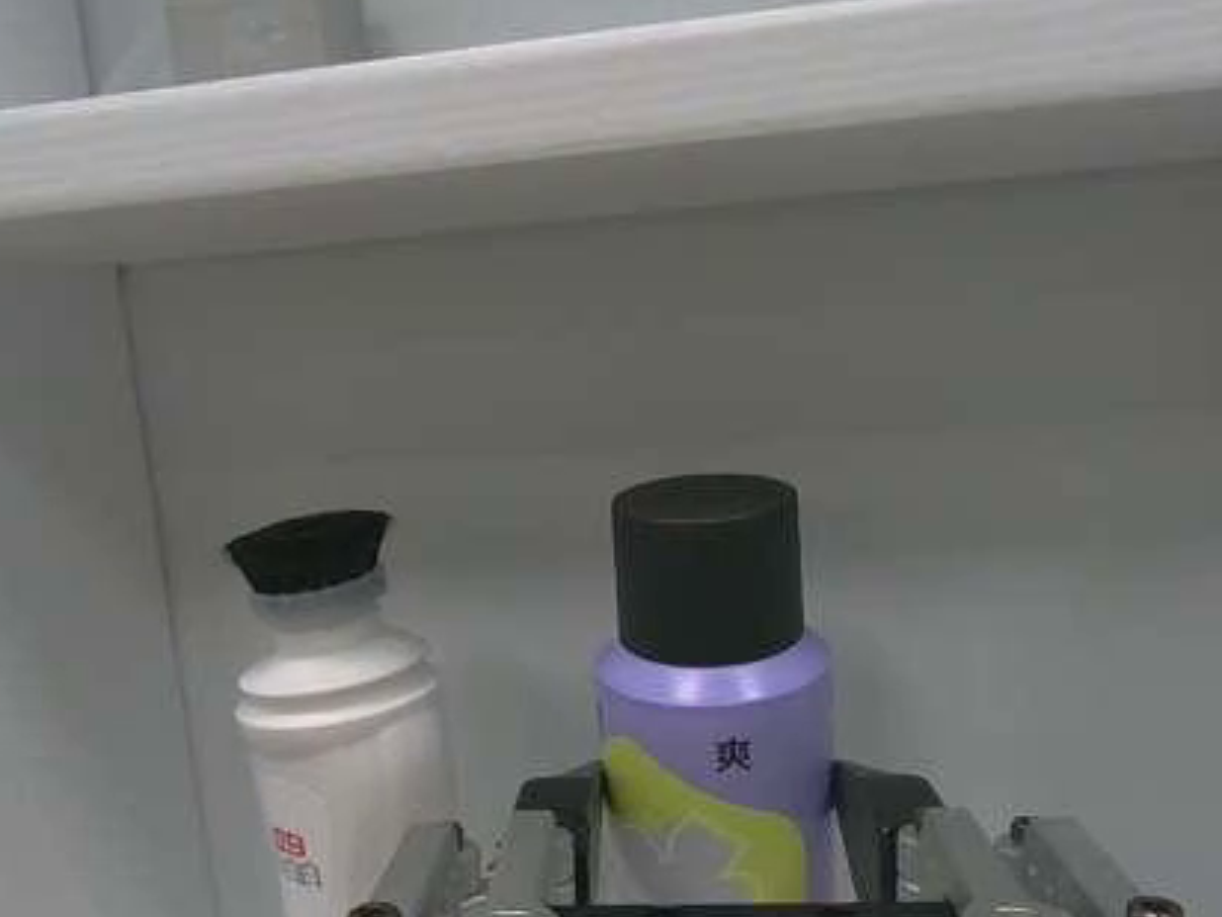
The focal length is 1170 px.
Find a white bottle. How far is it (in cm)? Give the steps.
Position in the image: (333, 758)
Edges: (251, 770), (443, 731)
Apparent size = √((443 - 251)² + (770 - 731)²) = 196 px
Real size ≈ 3.6 cm
Depth = focal length × real size / apparent size = 1170 × 3.6 / 196 = 21.5 cm
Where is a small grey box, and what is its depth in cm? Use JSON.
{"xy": [259, 4], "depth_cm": 22.4}
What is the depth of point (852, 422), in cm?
25.4
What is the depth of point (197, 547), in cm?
28.4
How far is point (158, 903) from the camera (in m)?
0.275
